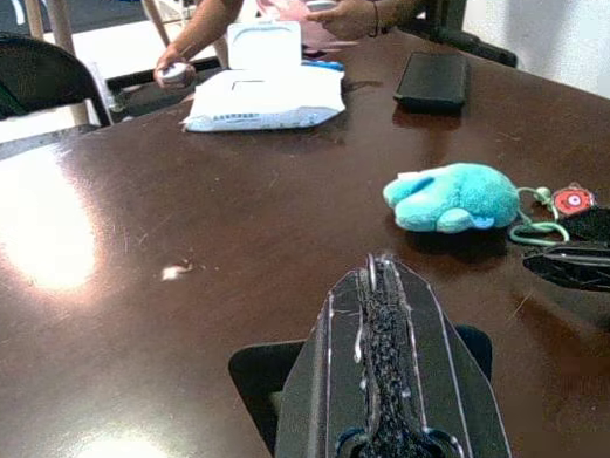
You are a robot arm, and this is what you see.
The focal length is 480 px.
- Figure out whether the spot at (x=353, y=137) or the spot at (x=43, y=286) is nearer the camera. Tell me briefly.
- The spot at (x=43, y=286), it seems.
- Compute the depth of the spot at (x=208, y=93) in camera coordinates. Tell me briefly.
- Roughly 51.8cm from the viewpoint.
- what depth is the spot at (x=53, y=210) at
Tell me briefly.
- Looks like 40.8cm.
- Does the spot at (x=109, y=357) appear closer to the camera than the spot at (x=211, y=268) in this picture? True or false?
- True.
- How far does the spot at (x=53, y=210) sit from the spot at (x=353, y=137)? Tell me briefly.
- Approximately 28.2cm.
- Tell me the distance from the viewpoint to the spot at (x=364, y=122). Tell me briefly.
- 50.2cm from the camera.
